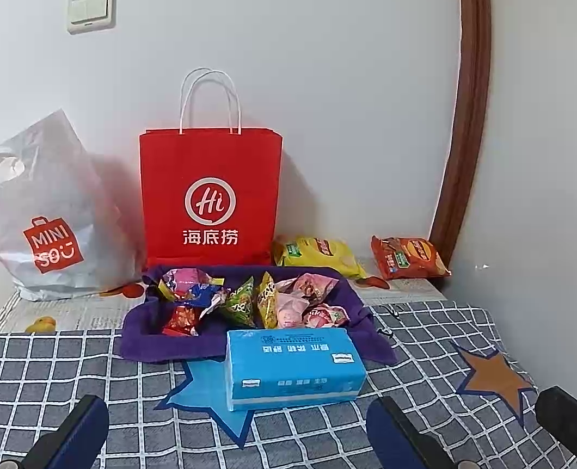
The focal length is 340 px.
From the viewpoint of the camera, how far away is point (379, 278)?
708 mm

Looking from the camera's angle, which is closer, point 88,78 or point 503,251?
point 88,78

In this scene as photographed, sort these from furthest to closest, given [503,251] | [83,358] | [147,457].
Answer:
[503,251] > [83,358] > [147,457]

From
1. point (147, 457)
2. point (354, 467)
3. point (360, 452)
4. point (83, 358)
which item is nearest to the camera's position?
point (147, 457)

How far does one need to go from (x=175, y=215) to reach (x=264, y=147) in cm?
18.5

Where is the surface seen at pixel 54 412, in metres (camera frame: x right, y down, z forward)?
(-0.265, 0.194, 0.272)

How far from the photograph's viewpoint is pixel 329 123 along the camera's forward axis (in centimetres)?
65.5

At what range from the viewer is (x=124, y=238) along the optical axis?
0.537 metres

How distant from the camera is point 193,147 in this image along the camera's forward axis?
504 millimetres

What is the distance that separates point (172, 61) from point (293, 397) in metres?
0.570

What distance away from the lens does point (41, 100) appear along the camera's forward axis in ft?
1.514

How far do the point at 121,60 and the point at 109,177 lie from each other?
229 mm

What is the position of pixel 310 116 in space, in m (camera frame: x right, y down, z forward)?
(0.049, -0.236, 0.639)

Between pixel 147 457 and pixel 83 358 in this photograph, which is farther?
pixel 83 358

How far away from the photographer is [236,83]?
57.4 cm

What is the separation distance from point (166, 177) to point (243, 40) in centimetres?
29.6

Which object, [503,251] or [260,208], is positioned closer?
[260,208]

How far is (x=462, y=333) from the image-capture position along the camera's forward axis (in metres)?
0.539

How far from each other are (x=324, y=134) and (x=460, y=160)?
0.349m

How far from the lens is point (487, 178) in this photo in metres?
0.686

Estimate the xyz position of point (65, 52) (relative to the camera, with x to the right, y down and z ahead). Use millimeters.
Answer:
(-372, -362, 445)

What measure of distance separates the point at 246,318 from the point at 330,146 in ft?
1.312

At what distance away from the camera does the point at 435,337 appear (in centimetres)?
51.9
